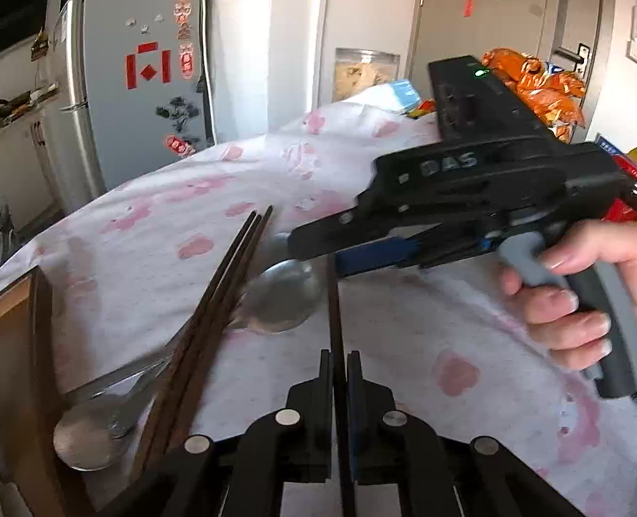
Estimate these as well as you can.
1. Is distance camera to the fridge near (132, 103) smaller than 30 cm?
No.
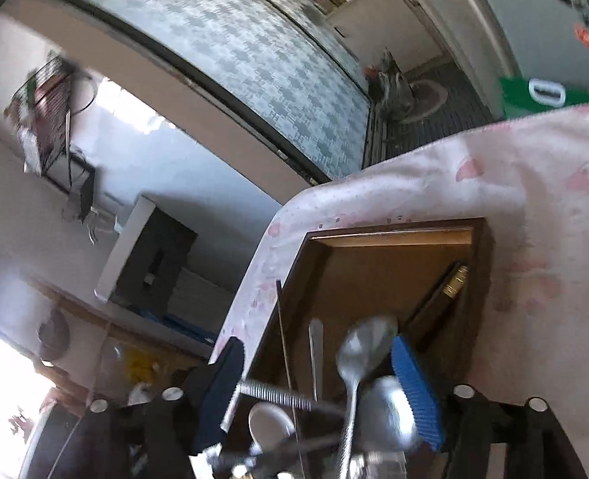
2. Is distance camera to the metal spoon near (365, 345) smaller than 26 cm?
Yes.
